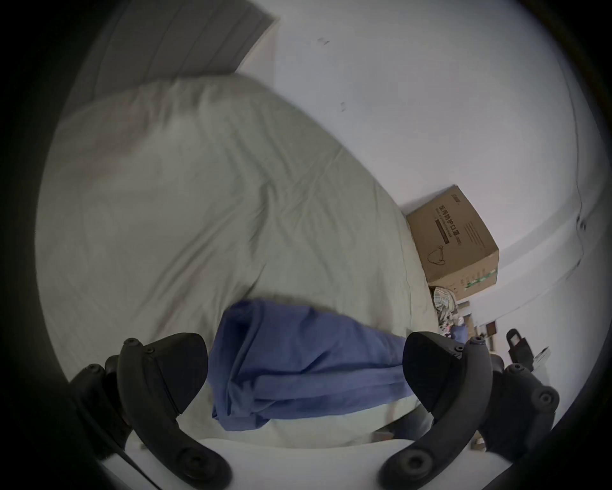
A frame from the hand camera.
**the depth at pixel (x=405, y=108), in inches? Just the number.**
27.8

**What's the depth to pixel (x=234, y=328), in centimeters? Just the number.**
16.6

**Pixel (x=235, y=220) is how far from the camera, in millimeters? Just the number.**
231

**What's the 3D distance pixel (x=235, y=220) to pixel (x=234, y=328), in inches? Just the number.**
5.4

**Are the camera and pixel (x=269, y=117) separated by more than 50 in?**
no

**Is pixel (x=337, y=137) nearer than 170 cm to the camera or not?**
yes

